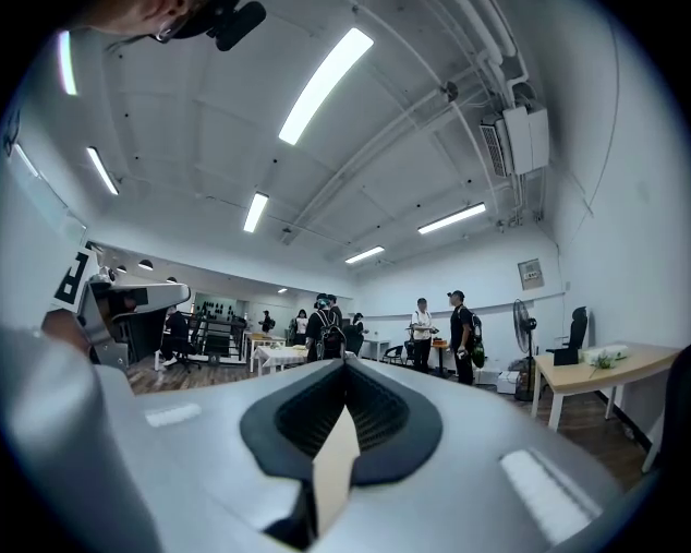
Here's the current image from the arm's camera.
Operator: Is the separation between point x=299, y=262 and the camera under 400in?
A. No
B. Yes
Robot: B.
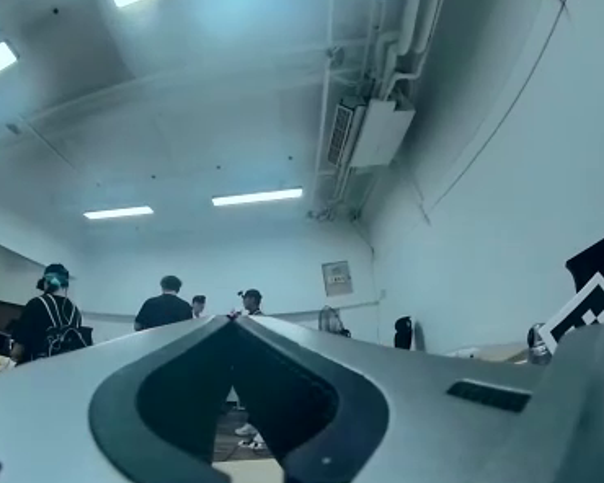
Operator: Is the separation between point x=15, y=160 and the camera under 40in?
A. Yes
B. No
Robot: B.
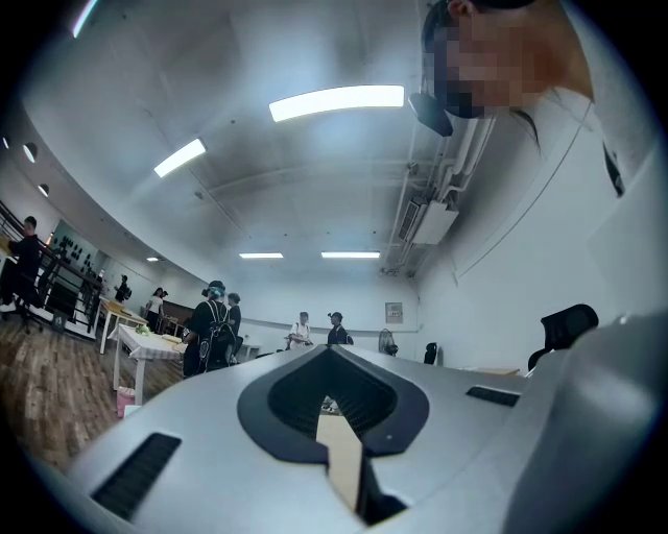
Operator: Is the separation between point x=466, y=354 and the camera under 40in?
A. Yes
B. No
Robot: B.
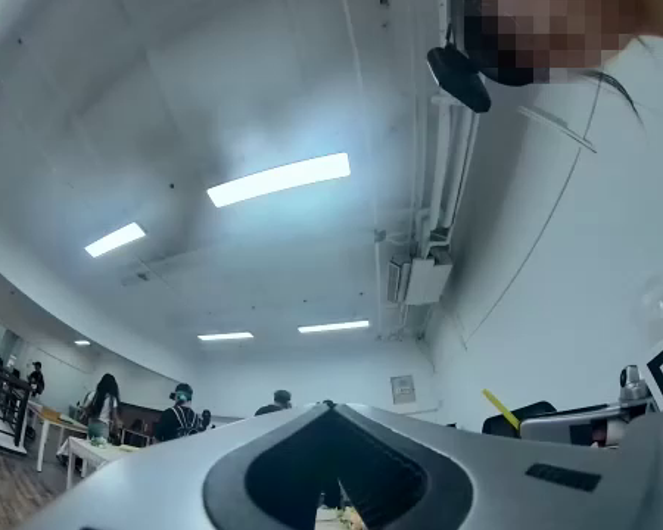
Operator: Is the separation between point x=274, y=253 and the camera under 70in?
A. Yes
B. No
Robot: B.
